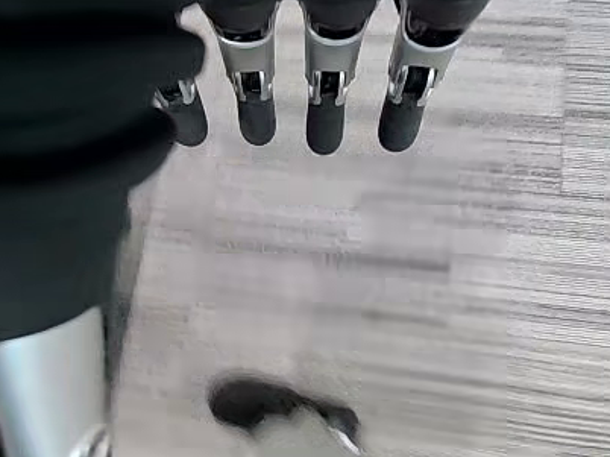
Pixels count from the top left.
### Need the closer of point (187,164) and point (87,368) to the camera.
Point (87,368), by the look of it.

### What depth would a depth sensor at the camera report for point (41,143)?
I'd say 5.2 centimeters.

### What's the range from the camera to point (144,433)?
Its depth is about 60.8 centimeters.

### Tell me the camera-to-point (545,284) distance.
Roughly 59.8 centimeters.

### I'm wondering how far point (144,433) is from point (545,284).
Approximately 54.1 centimeters.

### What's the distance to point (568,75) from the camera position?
Somewhere near 65.9 centimeters.

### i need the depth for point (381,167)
It's 65.9 centimeters away.

